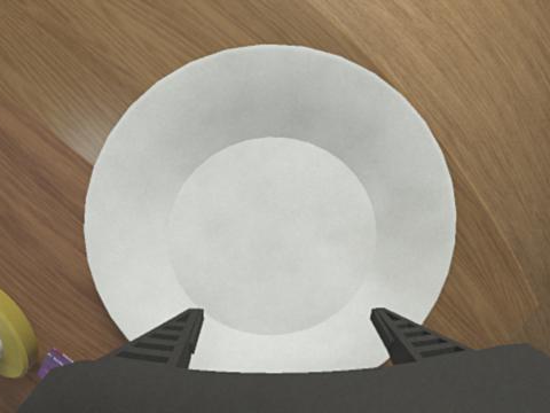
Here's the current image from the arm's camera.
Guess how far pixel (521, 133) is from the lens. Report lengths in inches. 33.0 inches
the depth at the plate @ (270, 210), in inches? 6.8 inches
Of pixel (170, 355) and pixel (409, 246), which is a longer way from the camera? pixel (409, 246)
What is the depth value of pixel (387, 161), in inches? 6.4 inches
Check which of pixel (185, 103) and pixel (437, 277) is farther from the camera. pixel (437, 277)
